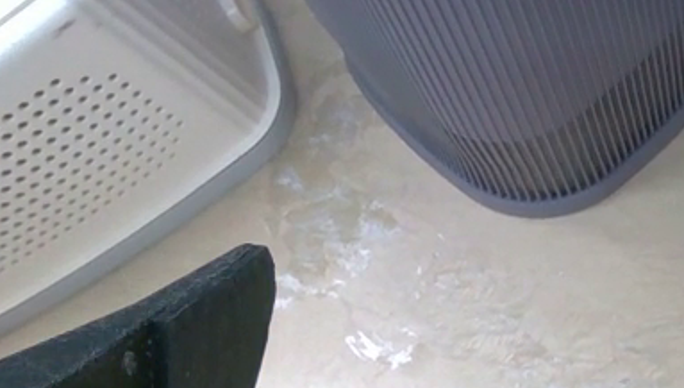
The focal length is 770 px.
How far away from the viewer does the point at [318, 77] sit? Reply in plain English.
The z-distance from the camera to the point at [318, 77] is 57.7 centimeters.
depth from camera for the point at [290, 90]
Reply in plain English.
From the viewpoint of this photo, the point at [290, 90] is 57.1 centimeters away.
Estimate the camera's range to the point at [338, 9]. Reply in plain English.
The point at [338, 9] lies at roughly 35.4 centimeters from the camera.
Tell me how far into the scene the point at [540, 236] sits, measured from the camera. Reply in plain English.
From the viewpoint of this photo, the point at [540, 236] is 47.4 centimeters away.
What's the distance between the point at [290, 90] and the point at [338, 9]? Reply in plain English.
The point at [338, 9] lies at a distance from the point at [290, 90] of about 22.0 centimeters.
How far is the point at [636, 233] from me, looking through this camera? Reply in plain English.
Looking through the camera, the point at [636, 233] is about 45.0 centimeters away.
